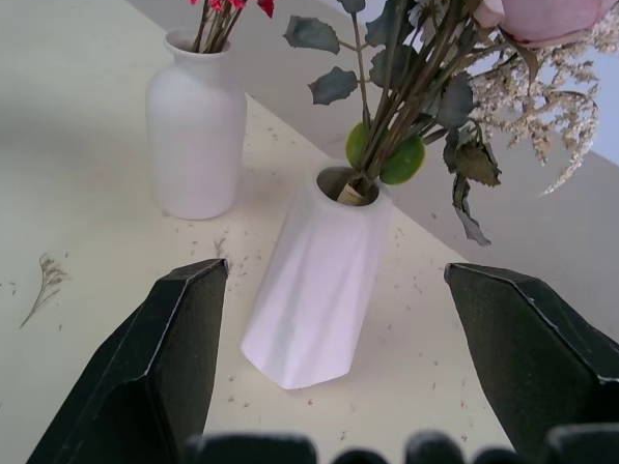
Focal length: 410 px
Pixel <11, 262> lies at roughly 28.8 centimeters from the camera.
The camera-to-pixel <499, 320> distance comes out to 8.1 centimeters.
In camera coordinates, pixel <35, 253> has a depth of 29.8 centimeters.
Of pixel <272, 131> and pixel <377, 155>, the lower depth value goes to pixel <377, 155>.
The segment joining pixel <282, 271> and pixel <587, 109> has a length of 14.9 centimeters.
